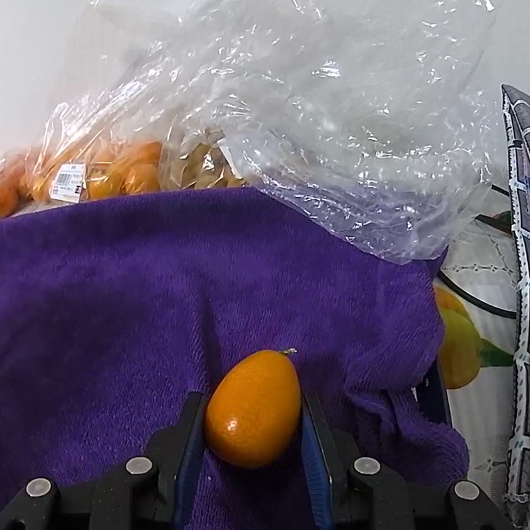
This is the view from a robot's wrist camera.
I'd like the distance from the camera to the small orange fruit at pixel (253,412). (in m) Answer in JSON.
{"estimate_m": 0.10}
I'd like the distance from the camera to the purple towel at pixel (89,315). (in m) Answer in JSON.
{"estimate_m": 0.18}
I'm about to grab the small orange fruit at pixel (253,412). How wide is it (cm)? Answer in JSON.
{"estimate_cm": 3}
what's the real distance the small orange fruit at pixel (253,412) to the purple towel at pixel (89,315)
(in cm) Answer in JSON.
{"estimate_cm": 13}
